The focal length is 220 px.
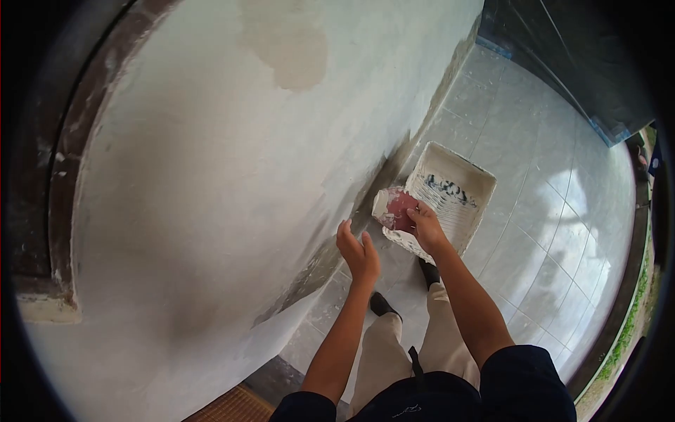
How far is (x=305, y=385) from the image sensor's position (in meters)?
0.280

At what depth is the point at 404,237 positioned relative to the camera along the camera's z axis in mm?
681

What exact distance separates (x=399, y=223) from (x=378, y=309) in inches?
31.92

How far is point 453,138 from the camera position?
109.9 cm

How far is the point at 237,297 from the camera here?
37.4 centimetres

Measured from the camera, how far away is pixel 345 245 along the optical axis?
46.5 cm

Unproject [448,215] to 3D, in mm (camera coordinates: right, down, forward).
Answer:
(372, -4, 657)

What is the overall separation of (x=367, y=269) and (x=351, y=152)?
0.810ft

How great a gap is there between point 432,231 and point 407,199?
0.109m

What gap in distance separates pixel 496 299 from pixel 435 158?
916 millimetres

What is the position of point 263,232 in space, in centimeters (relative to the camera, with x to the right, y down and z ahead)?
(-11.9, 2.6, 33.3)

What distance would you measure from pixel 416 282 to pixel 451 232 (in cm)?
52.7

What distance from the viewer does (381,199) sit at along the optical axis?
0.502 meters

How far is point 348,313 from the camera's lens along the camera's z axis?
0.386 m

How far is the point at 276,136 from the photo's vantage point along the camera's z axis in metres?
0.233

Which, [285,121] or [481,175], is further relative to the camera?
[481,175]

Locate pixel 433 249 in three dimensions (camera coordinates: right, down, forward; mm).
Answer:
(198, 68, 407)

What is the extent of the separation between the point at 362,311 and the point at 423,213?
0.246 m

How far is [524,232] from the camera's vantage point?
916 millimetres
